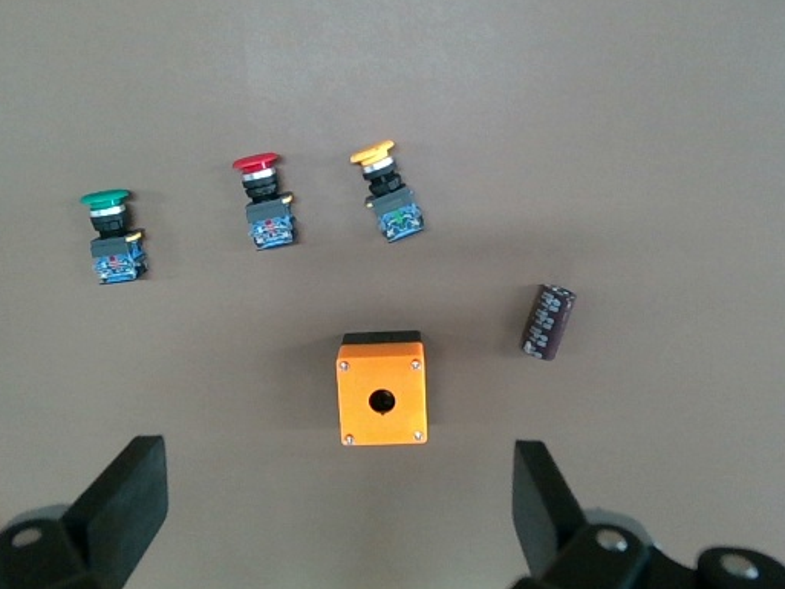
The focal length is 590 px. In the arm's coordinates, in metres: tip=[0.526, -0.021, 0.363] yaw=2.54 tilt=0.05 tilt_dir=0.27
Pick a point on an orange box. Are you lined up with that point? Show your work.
Orange box: pixel (381, 392)
Where the gripper would land: (381, 243)
Gap right in the image ≈ 0.000 m
Gap up in the image ≈ -0.120 m
Image right, in the arm's axes = (cos(yaw), sin(yaw)) = (cos(2.54), sin(2.54)) = (-0.824, 0.566)
Image up, in the arm's axes = (-sin(yaw), cos(yaw)) = (-0.566, -0.824)
Move = gap right × image right + gap up × image up = 0.000 × (-0.824, 0.566) + (-0.120) × (-0.566, -0.824) = (0.068, 0.099) m
New position = tip + move = (0.526, -0.021) + (0.068, 0.099) = (0.594, 0.078) m
Length of the move = √(0.068² + 0.099²) = 0.120 m
Lined up (within 0.02 m)? 0.120 ≥ 0.02, so no
